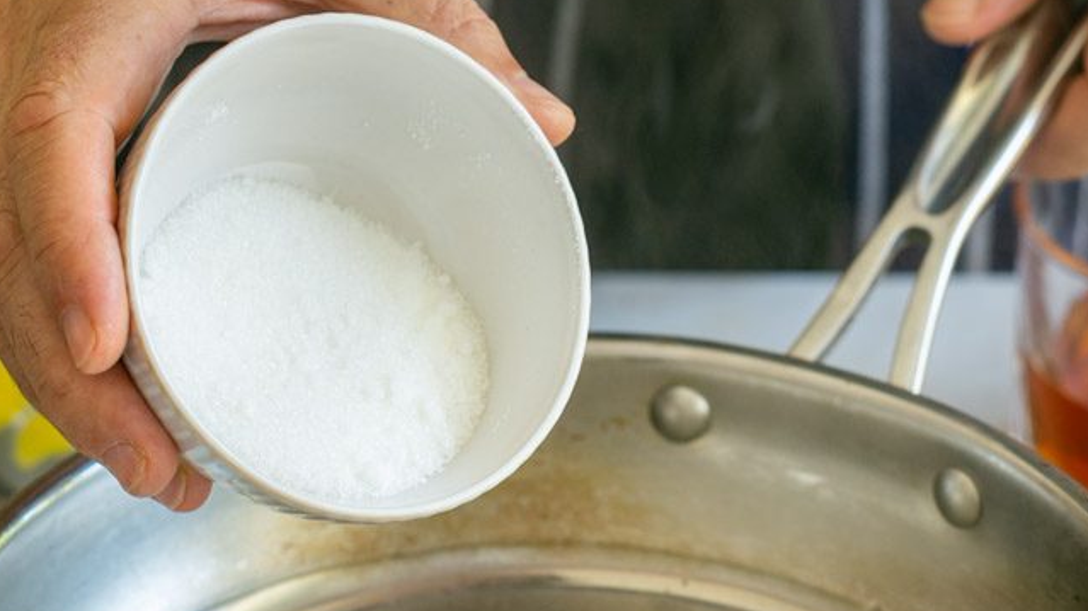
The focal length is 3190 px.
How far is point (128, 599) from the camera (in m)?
0.672
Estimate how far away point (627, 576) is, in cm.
69.5
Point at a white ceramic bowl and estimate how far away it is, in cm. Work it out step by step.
Position in the image: (409, 186)
Edges: (222, 50), (559, 414)
Size in the image = √((559 − 222)² + (414 − 50)²) = 496 px
Actual size ≈ 9.1 cm
Depth = focal length × actual size ÷ size in the image = 3190 × 9.1 ÷ 496 = 58.5 cm
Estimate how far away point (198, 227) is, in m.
0.573
